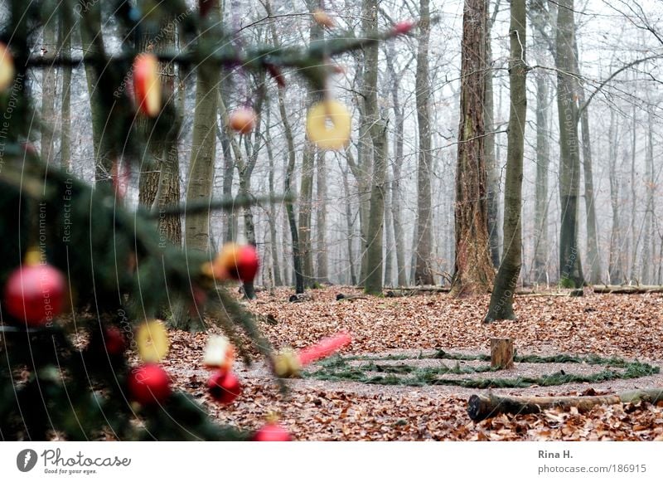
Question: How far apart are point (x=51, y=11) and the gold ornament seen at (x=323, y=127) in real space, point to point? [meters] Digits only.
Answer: 0.42

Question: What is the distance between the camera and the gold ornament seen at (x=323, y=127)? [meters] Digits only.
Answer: 1.44

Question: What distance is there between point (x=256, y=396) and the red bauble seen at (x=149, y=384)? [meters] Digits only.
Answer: 0.21

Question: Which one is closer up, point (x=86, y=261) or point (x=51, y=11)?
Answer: point (x=86, y=261)

